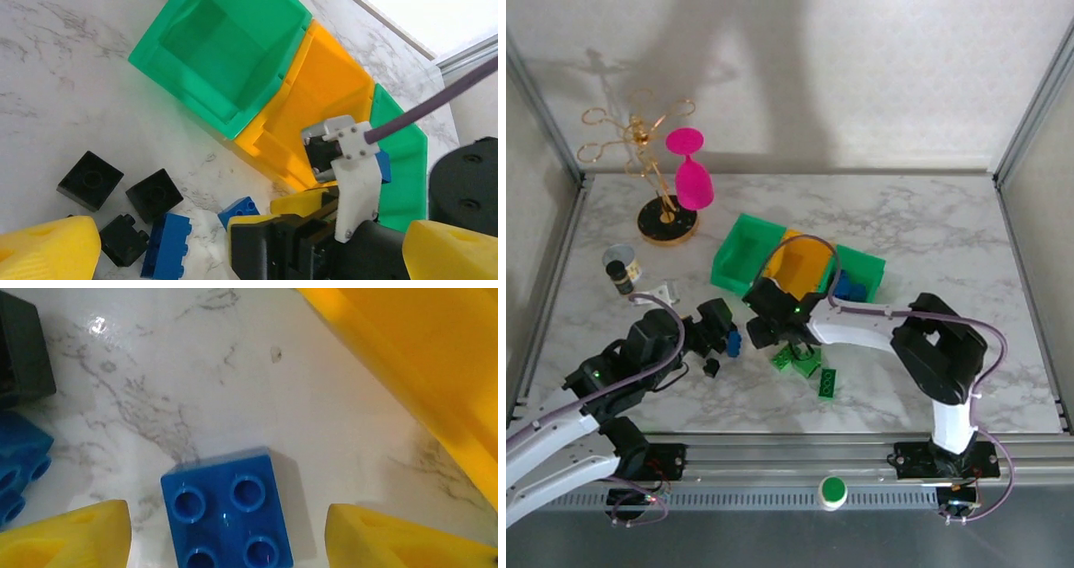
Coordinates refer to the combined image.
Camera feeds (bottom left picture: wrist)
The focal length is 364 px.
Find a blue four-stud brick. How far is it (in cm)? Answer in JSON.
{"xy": [226, 525], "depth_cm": 9.7}
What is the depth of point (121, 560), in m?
0.088
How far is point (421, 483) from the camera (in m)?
0.114
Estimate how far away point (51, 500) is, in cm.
12.3
